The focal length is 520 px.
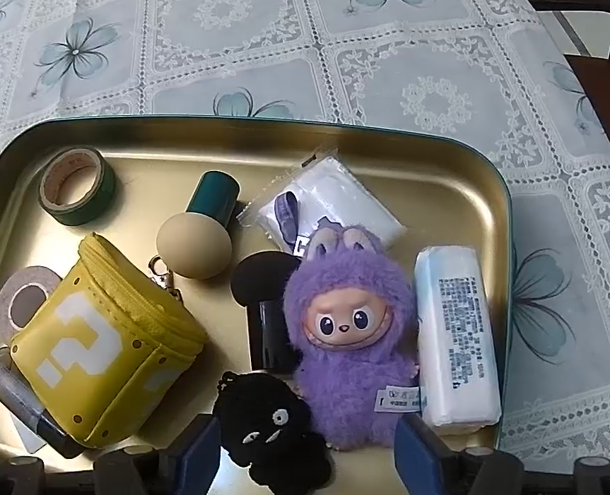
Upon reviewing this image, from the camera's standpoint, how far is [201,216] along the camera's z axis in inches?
10.20

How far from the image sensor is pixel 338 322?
0.212 m

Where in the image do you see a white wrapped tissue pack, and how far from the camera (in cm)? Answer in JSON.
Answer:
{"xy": [456, 338], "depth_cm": 19.9}

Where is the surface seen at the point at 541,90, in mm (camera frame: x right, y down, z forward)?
(153, -106, 313)

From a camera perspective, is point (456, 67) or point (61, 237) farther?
point (456, 67)

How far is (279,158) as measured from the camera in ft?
0.979

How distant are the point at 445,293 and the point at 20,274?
224 mm

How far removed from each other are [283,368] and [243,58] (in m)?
0.219

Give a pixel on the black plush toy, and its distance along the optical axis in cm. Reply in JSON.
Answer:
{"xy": [272, 444], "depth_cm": 20.7}

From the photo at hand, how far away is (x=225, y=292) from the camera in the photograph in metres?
0.272

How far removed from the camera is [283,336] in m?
0.239

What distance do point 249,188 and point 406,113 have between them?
0.106 meters

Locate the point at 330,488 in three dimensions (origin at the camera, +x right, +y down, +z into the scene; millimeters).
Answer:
(12, 110, 226)

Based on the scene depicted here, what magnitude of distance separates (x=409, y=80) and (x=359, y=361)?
7.68 inches

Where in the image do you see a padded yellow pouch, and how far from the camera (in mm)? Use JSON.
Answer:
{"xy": [104, 338], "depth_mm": 198}

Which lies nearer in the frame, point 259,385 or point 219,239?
point 259,385

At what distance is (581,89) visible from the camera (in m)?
0.312

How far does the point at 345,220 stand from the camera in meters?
0.253

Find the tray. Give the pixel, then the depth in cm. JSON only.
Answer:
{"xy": [486, 197], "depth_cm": 27.1}

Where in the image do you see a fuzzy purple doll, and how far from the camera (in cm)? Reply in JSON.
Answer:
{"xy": [350, 331], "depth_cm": 21.1}

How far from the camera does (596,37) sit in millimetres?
1301

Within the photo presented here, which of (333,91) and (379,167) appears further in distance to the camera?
(333,91)
